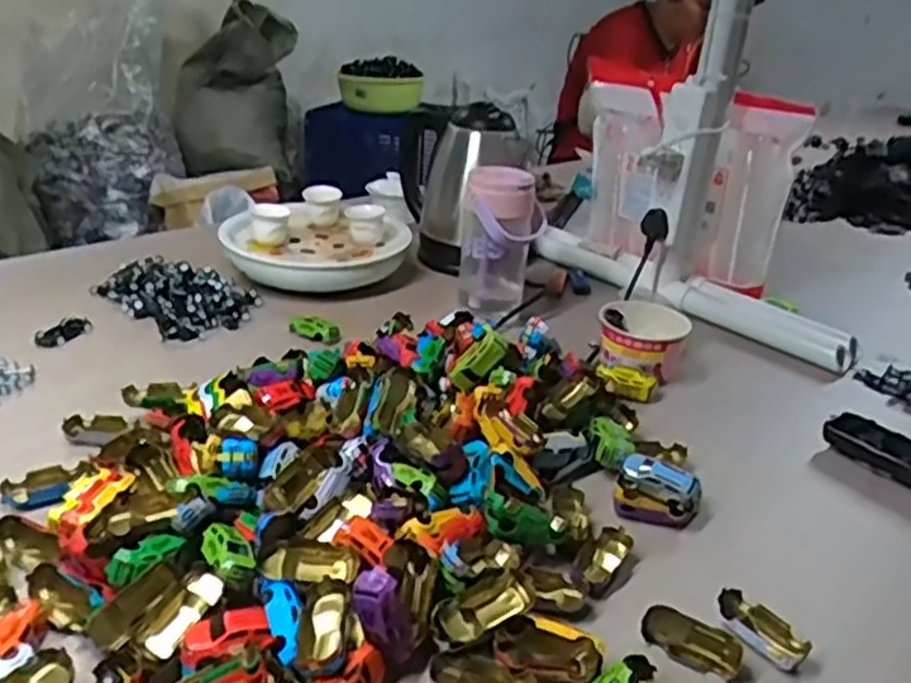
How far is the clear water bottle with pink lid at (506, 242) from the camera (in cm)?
94.2
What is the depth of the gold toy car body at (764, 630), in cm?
54.0
